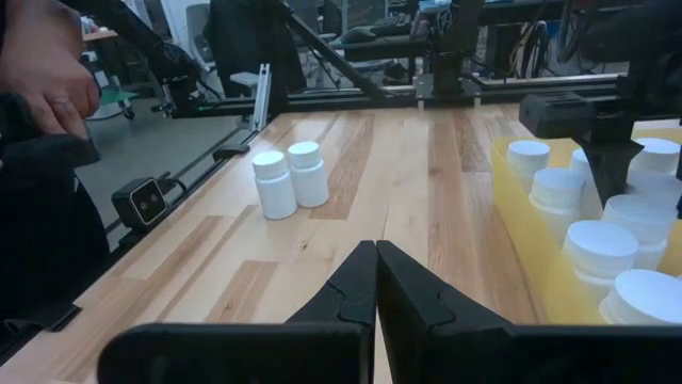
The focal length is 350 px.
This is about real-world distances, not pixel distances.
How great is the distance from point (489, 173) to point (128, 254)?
0.43 metres

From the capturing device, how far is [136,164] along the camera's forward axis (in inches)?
105.17

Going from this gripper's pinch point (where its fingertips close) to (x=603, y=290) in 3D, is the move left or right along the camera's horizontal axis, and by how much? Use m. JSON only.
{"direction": "right", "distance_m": 0.143}

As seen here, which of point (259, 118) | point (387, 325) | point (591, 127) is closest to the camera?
point (387, 325)

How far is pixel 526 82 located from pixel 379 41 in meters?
0.61

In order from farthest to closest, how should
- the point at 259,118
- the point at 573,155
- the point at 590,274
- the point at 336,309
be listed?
the point at 259,118
the point at 573,155
the point at 590,274
the point at 336,309

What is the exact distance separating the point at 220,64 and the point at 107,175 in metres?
1.46

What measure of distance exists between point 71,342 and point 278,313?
16.8 cm

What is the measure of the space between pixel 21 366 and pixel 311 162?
0.30 metres

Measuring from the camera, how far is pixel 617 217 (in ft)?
0.75

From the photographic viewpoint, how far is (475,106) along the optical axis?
0.67m

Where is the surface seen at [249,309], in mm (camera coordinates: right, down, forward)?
(-79, 96, 287)

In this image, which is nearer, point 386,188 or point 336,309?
point 336,309

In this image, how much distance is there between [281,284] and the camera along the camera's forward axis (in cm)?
30.9

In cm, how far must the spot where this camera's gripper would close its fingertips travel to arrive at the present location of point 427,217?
27.6

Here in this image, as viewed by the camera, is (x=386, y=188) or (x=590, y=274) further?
(x=386, y=188)

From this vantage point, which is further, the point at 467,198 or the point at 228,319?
the point at 467,198

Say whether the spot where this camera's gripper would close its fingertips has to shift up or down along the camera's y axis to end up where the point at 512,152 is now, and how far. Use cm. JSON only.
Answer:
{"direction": "up", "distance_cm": 5.9}

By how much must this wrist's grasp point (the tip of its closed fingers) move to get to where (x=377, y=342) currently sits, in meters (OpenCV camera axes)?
(0.014, 0.089, 0.139)

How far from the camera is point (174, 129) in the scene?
3.37m

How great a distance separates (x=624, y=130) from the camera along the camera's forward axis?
230 mm

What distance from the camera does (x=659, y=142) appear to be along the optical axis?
30.5 cm

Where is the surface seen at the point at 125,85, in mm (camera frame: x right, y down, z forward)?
(-2334, -1151, 3642)

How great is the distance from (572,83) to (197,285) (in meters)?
0.75

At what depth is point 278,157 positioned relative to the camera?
37.6cm

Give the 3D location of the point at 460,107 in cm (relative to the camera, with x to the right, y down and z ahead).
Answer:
(22.8, -17.0, 67.5)

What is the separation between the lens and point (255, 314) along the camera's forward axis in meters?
0.28
